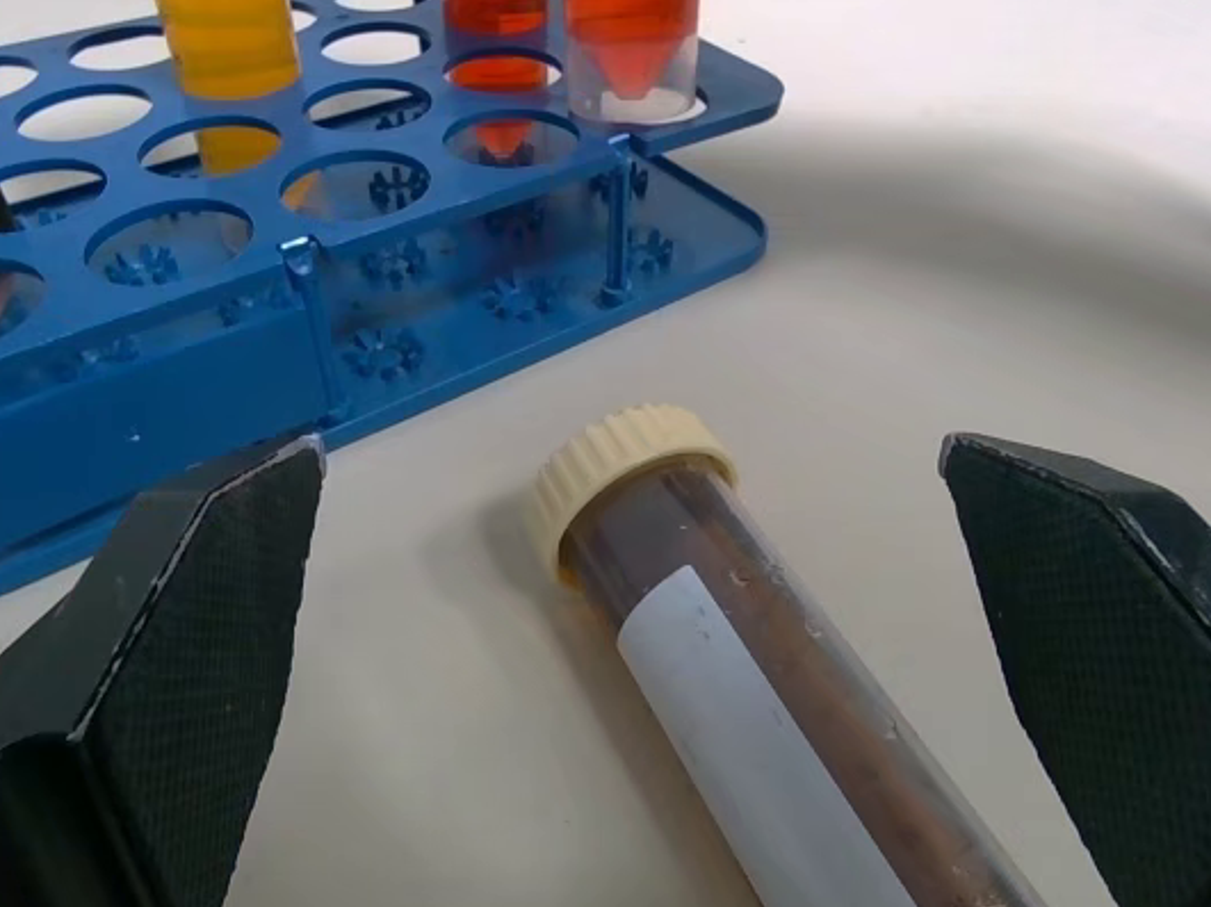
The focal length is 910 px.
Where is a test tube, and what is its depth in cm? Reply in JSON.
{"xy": [847, 826], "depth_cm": 10.2}
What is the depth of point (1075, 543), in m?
0.08
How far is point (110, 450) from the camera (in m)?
0.16
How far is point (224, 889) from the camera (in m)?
0.07
